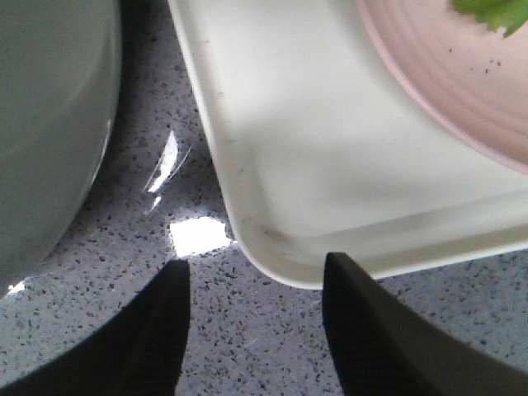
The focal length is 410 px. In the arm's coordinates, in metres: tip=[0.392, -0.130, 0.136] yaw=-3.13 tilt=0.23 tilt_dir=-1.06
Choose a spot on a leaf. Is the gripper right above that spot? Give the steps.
Leaf: pixel (508, 14)
Where the gripper would land: (267, 228)
Error right in the picture ≈ 0.080 m
Error up in the picture ≈ 0.083 m
Picture right, in the arm's axes = (cos(yaw), sin(yaw)) = (cos(-3.13), sin(-3.13)) = (-1.000, -0.012)
Picture up, in the arm's axes = (-sin(yaw), cos(yaw)) = (0.012, -1.000)
Move = error right · picture right + error up · picture up = 0.080 · (-1.000, -0.012) + 0.083 · (0.012, -1.000) = (-0.079, -0.084) m
Goal = tip + move = (0.392, -0.130) + (-0.079, -0.084) = (0.313, -0.214) m
Distance to move = √((-0.079)² + (-0.084)²) = 0.115 m
Lined up (within 0.02 m)? 0.115 ≥ 0.02, so no
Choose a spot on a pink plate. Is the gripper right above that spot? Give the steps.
Pink plate: pixel (464, 73)
Where the gripper would land: (267, 228)
Error right in the picture ≈ 0.075 m
Error up in the picture ≈ 0.065 m
Picture right, in the arm's axes = (cos(yaw), sin(yaw)) = (cos(-3.13), sin(-3.13)) = (-1.000, -0.012)
Picture up, in the arm's axes = (-sin(yaw), cos(yaw)) = (0.012, -1.000)
Move = error right · picture right + error up · picture up = 0.075 · (-1.000, -0.012) + 0.065 · (0.012, -1.000) = (-0.074, -0.066) m
Goal = tip + move = (0.392, -0.130) + (-0.074, -0.066) = (0.318, -0.196) m
Distance to move = √((-0.074)² + (-0.066)²) = 0.099 m
Lined up (within 0.02 m)? 0.099 ≥ 0.02, so no
